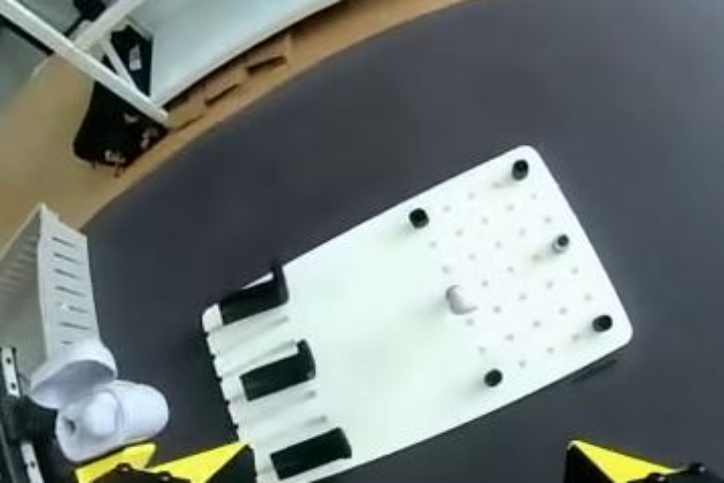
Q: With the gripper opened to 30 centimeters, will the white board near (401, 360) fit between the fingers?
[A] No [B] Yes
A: B
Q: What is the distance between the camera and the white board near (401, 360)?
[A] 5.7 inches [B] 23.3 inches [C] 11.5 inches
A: C
